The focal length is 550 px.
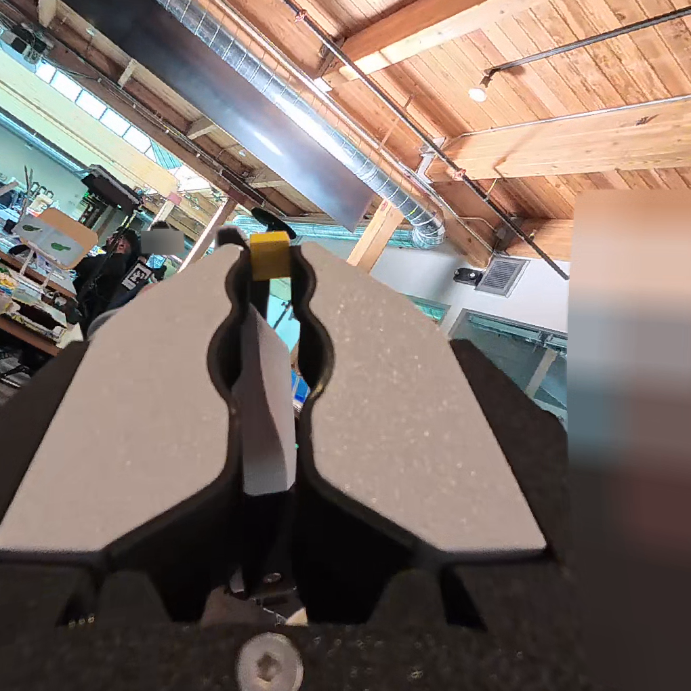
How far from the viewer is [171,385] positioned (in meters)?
0.083

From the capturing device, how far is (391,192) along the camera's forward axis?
4429 mm

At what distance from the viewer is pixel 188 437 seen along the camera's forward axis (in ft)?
0.248

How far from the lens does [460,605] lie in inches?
2.58

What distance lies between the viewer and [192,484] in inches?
2.74

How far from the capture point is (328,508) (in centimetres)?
7.1

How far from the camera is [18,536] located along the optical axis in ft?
0.203

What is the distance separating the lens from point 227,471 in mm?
72

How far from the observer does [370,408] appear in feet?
0.274
